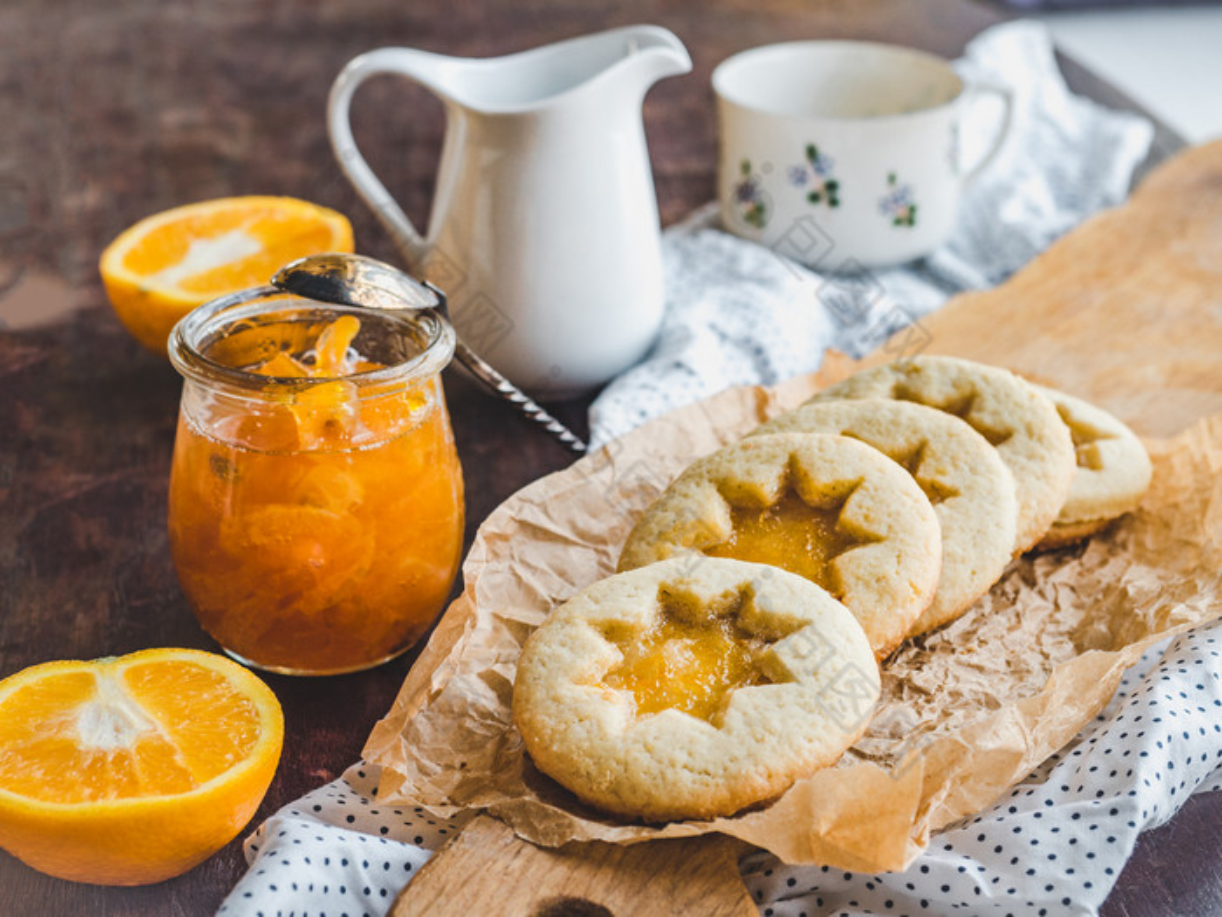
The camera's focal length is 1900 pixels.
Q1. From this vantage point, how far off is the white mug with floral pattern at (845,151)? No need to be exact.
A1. Estimated at 59 centimeters.

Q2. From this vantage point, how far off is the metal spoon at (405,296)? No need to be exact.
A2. Estimated at 45 centimeters.

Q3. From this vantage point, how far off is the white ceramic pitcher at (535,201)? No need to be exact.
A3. Estimated at 52 centimeters.

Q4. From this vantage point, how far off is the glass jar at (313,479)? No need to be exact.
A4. Estimated at 42 centimeters.

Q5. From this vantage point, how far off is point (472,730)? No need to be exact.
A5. Estimated at 42 centimeters.

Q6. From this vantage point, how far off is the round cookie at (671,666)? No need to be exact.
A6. Estimated at 41 centimeters.

